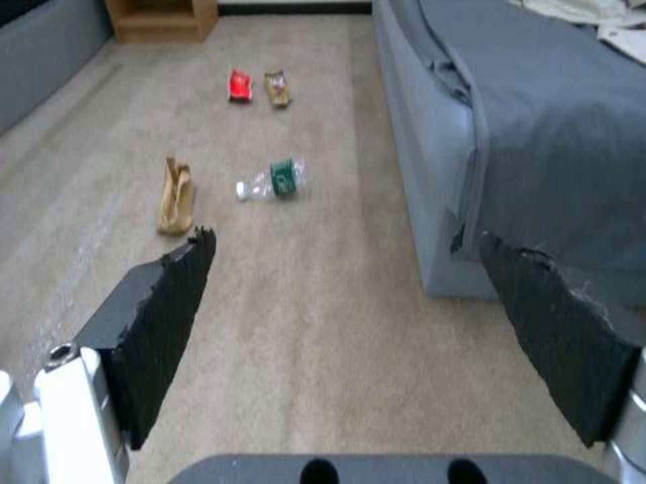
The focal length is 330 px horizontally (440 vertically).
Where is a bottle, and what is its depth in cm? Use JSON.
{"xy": [283, 179], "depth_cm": 78.3}
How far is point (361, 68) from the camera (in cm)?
131.5
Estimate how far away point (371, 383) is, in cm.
54.0
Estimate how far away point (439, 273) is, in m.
0.595
